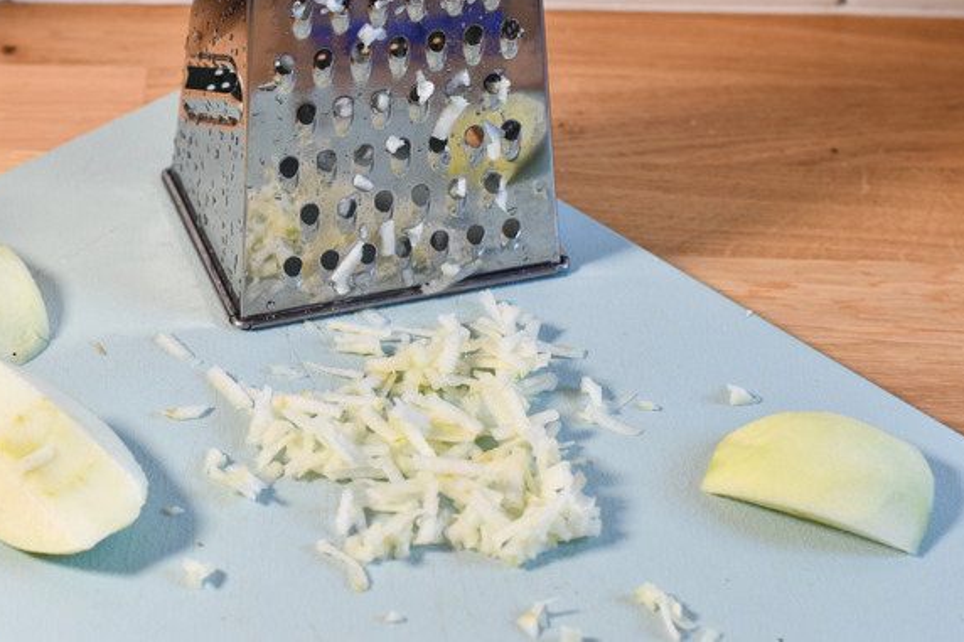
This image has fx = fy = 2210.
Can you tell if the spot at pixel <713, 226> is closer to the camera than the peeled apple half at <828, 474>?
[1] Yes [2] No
[2] No
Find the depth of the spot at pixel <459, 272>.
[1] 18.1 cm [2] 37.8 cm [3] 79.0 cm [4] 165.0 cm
[3] 79.0 cm
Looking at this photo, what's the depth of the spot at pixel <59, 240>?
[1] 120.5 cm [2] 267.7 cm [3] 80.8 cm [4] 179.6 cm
[3] 80.8 cm
